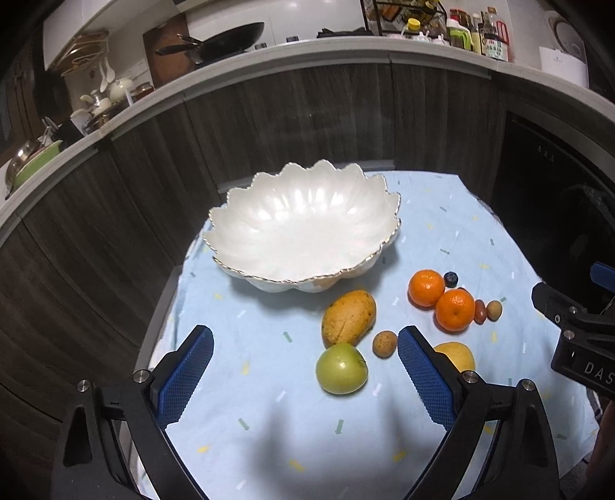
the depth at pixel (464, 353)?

16.2 cm

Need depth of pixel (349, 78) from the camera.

47.9 cm

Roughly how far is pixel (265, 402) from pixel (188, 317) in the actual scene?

16.3 cm

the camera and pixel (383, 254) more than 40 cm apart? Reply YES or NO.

NO

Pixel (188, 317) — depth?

29.4 cm

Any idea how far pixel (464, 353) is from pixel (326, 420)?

14.1 cm

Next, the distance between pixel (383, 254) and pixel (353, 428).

23.2 cm

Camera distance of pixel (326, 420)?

18.7 cm

